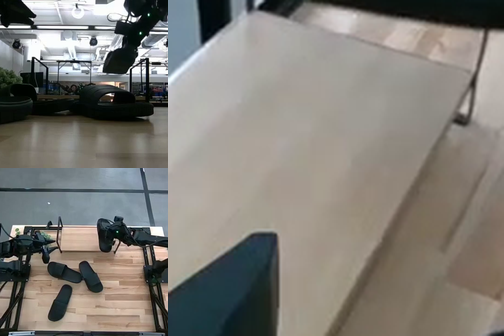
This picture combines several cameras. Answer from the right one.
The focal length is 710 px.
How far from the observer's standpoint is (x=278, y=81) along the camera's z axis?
21.03 inches

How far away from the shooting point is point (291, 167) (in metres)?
0.47

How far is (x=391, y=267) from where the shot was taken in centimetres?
46.3

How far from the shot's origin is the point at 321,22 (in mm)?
679

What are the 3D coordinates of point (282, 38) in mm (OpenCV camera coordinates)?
(-43, -106, 576)

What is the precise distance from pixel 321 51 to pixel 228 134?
4.68 inches

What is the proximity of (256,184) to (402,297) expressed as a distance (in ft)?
0.39

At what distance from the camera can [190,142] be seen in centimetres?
48.5

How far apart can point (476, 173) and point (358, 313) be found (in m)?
0.16

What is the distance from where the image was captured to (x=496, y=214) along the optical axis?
49.8cm

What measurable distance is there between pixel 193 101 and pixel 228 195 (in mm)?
99

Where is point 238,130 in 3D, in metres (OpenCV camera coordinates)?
(-0.067, -0.027, 0.495)

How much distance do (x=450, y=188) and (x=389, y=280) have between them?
3.88 inches

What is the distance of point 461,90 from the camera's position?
0.53 metres

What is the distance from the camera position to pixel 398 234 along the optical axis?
1.581 ft

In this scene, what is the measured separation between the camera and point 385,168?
467 mm

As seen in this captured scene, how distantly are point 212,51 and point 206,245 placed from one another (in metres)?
0.20

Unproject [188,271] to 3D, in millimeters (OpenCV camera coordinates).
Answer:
(-85, 60, 412)
